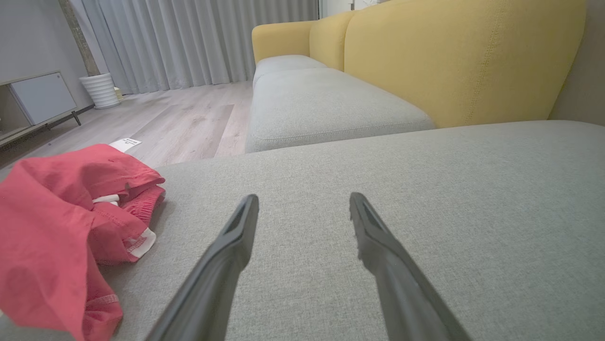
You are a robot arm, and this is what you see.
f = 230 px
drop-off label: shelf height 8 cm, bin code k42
Measure how far point x=495, y=310 and point x=318, y=200 are from each other. Measure in inches. -> 7.7 inches
I'm wondering how far the garment at x=61, y=228 is from point x=193, y=54. Measure in inches. -> 152.0 inches
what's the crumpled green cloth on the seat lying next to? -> the cloth is red, not green
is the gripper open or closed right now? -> it's open
Where along the depth axis is point x=238, y=38, counting from the camera, in inches? -> 128.4 inches
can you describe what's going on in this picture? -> a gripper is held over a light grey sofa seat, with a crumpled red garment lying on the left. the sofa has yellow backrests and stretches away toward grey curtains. there's a pale wood floor with a white ribbed pot and part of a low cabinet in the background.
Give an estimate of the distance between point x=524, y=229 and point x=341, y=97. Measure in inches. -> 25.1 inches
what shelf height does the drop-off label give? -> the label gives a shelf height of 8 cm.
